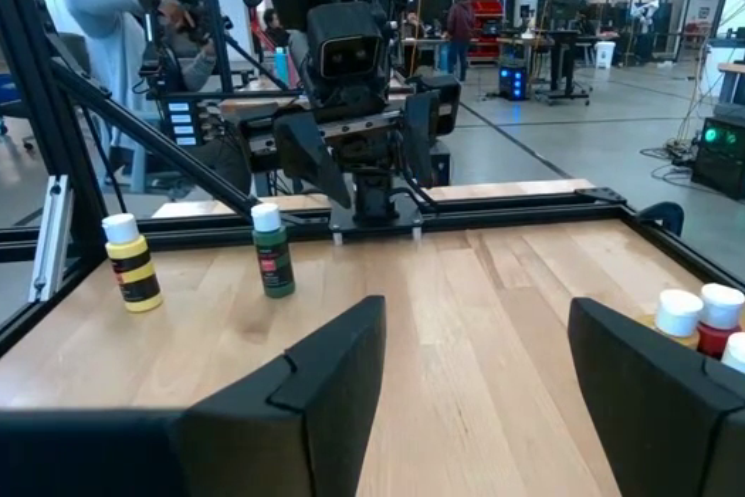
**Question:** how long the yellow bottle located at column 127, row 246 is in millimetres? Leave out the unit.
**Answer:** 102

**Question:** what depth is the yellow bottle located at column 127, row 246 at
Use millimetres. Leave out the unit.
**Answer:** 449

